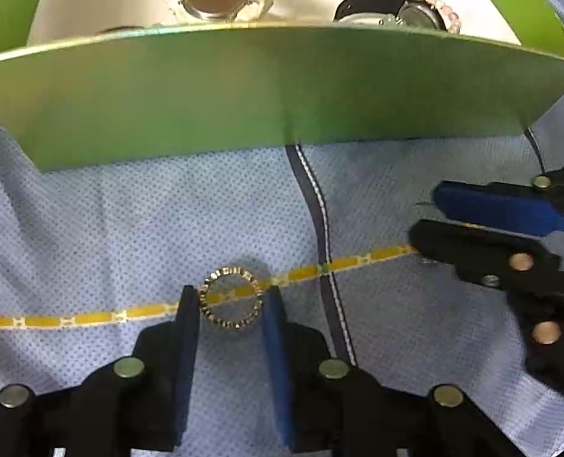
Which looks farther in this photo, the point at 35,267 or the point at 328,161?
the point at 328,161

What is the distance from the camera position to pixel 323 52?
0.111 meters

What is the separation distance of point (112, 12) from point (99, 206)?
120mm

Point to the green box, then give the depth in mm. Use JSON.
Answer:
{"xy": [278, 99], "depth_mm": 131}

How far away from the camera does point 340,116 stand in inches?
5.95

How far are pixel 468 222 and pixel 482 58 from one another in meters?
0.068

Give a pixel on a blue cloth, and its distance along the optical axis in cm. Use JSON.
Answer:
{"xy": [44, 241], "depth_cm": 12.9}

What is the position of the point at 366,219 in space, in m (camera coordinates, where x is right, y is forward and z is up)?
(0.037, 0.162, 0.003)

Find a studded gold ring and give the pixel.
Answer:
[230, 300]

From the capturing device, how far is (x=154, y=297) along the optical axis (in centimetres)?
13.3

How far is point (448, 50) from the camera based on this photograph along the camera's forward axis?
0.119m

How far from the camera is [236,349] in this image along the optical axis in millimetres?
132

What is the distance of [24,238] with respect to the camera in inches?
4.98

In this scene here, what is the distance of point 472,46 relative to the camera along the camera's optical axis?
0.387 ft

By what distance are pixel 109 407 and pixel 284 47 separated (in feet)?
0.349

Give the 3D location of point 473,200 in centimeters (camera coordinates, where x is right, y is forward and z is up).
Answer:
(7.9, 14.2, 1.0)

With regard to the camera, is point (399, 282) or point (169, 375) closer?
point (169, 375)

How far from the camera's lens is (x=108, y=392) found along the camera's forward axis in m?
0.068

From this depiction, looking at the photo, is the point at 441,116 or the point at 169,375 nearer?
the point at 169,375

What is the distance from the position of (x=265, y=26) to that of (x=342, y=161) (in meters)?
0.084
